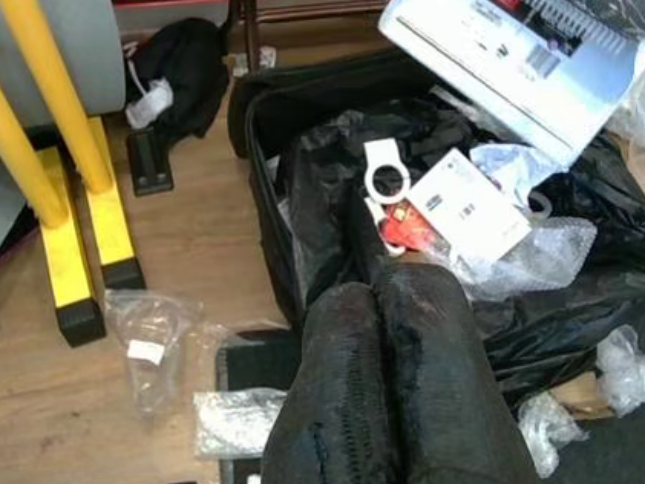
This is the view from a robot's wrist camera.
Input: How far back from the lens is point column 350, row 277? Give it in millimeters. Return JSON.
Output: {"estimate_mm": 724}
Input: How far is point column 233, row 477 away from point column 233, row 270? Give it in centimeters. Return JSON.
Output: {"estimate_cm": 30.0}
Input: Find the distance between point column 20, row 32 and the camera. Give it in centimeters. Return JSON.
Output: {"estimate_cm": 67.9}
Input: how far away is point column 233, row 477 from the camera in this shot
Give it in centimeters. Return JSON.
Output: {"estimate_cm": 82.6}
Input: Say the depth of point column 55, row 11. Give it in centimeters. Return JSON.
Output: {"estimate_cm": 75.3}
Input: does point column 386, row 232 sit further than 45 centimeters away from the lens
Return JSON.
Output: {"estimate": true}
